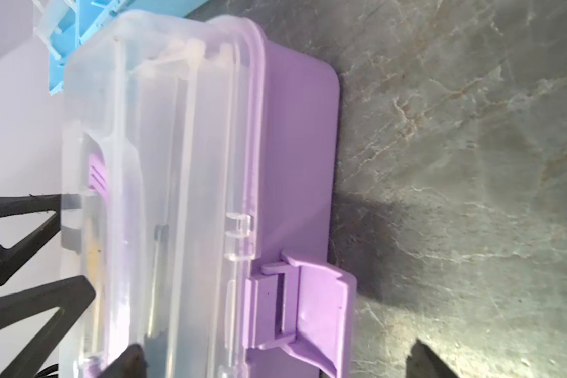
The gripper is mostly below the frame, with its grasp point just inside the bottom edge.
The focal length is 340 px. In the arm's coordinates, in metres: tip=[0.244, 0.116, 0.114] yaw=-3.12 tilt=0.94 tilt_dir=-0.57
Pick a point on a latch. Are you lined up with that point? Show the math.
Latch: pixel (299, 296)
Where the gripper would land if it went straight down: (440, 287)
Gap right in the image ≈ -0.054 m
Gap up in the image ≈ -0.009 m
Image right, in the arm's axes = (cos(yaw), sin(yaw)) = (cos(-3.12), sin(-3.12)) = (-1.000, -0.022)
Image up, in the arm's axes = (-sin(yaw), cos(yaw)) = (0.022, -1.000)
Move = gap right × image right + gap up × image up = -0.054 × (-1.000, -0.022) + (-0.009) × (0.022, -1.000) = (0.054, 0.010) m
Goal = tip + move = (0.244, 0.116) + (0.054, 0.010) = (0.298, 0.126) m
Distance to move = √(0.054² + 0.010²) = 0.055 m
Lined up (within 0.02 m)? 0.055 ≥ 0.02, so no
